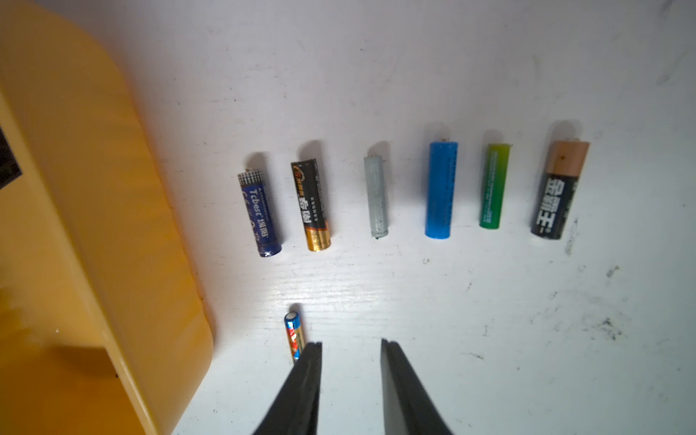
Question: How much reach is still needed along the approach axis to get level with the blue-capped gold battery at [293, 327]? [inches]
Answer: Roughly 2.0in

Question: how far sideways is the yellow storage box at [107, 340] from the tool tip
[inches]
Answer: Left by 3.9in

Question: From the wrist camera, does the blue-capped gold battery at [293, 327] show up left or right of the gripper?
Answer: Left

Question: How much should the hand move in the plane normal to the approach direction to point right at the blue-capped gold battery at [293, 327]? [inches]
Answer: Left by 1.4in, down by 1.7in

